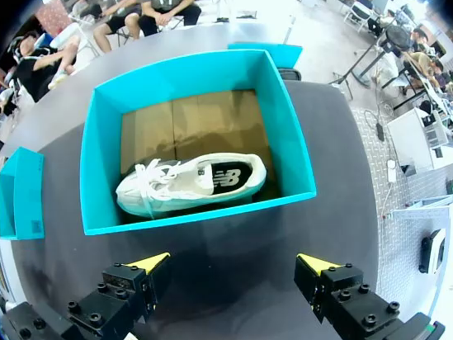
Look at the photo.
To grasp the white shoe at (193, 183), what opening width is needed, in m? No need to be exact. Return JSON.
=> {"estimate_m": 0.08}
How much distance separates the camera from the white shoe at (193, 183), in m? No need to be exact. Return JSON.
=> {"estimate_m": 0.26}
